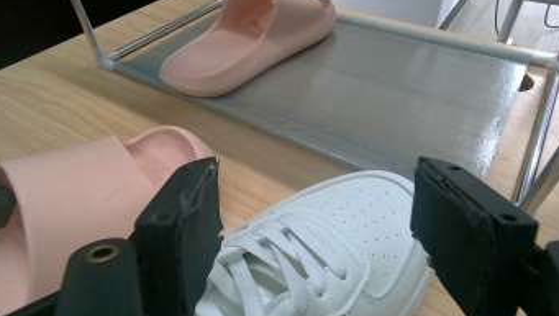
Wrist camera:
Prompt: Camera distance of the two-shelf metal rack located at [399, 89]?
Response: Its depth is about 378 millimetres.

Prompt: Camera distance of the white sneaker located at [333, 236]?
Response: Its depth is about 176 millimetres.

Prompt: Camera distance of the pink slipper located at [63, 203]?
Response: Its depth is about 200 millimetres.

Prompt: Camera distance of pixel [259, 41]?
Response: Its depth is about 395 millimetres.

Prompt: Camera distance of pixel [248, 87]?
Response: Its depth is about 397 millimetres.

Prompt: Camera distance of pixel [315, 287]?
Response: Its depth is about 149 millimetres.

